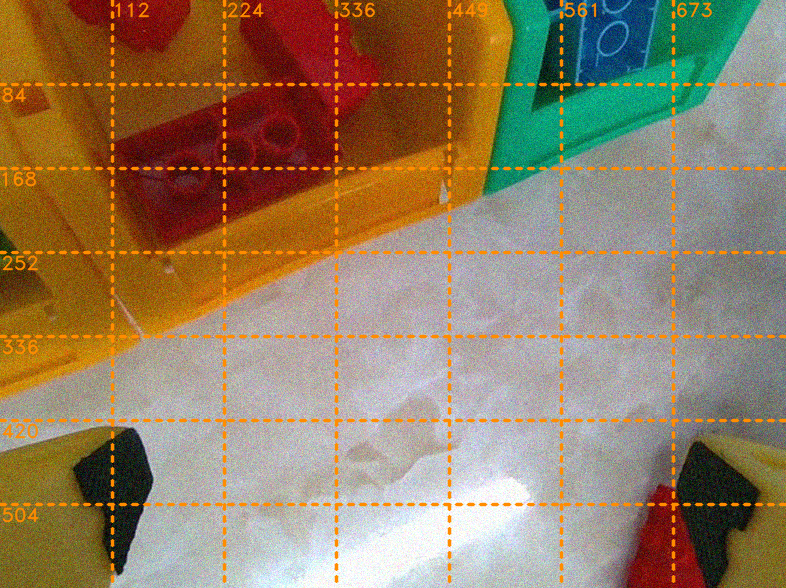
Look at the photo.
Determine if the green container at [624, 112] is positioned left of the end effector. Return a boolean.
False
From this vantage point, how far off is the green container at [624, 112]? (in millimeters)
214 millimeters.
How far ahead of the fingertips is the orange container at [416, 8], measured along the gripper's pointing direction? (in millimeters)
117 millimeters.
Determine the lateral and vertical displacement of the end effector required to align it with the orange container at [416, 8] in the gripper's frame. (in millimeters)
1 millimeter to the right / 69 millimeters up.
